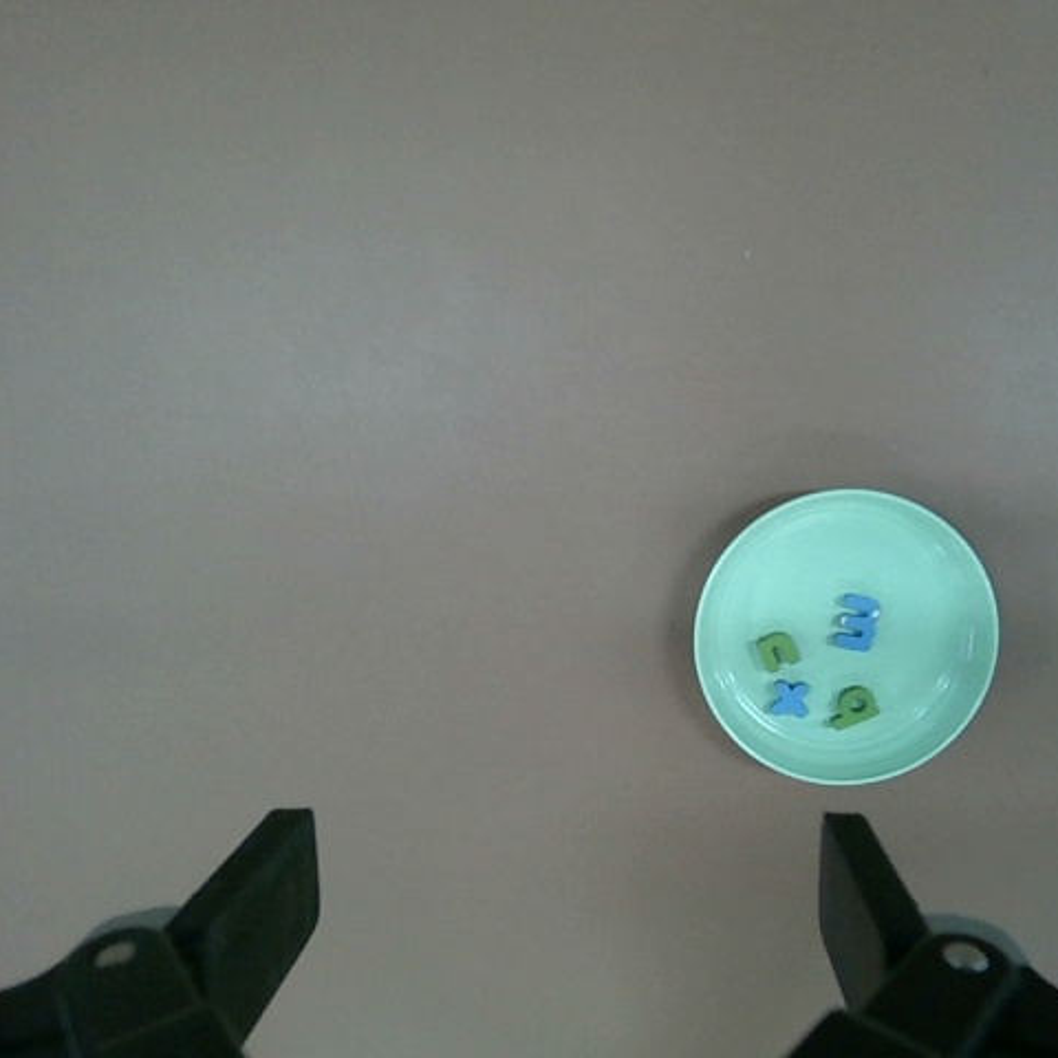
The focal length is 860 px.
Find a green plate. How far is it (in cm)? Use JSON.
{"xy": [847, 607], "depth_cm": 58.0}
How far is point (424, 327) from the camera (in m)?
0.57
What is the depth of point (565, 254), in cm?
56.1
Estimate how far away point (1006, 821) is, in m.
0.60
